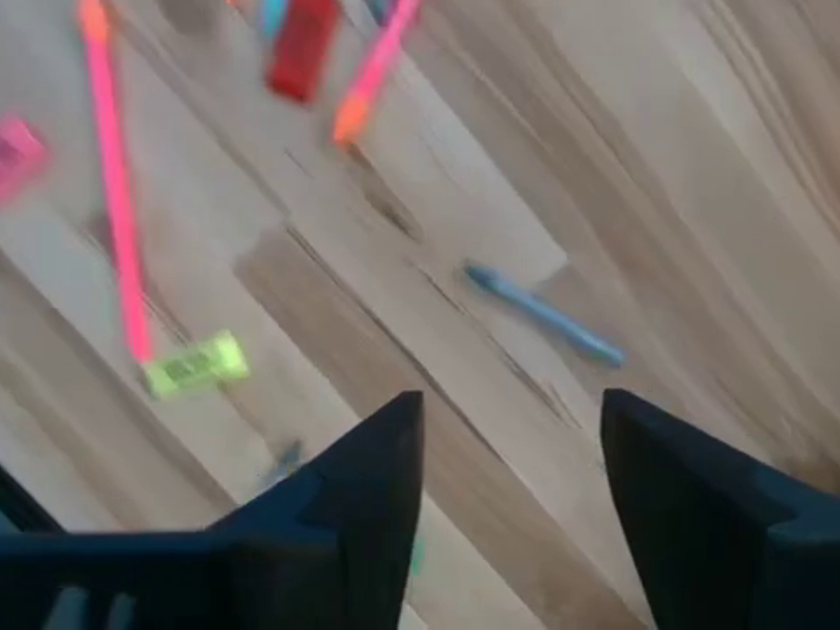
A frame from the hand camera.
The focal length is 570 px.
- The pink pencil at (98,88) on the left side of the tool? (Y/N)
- Y
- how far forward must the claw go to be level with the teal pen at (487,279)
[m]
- About 0.164 metres along the axis.
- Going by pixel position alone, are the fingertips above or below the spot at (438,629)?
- In the picture, the fingertips are above the spot at (438,629).
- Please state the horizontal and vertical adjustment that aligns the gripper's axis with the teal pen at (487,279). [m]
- You'd move 0.001 metres left and 0.023 metres down.
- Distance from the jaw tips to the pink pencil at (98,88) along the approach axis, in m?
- Around 0.189 metres forward.
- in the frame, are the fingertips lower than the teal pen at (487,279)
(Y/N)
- Y.
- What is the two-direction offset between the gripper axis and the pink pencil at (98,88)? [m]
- Go 0.184 metres left and 0.063 metres up.
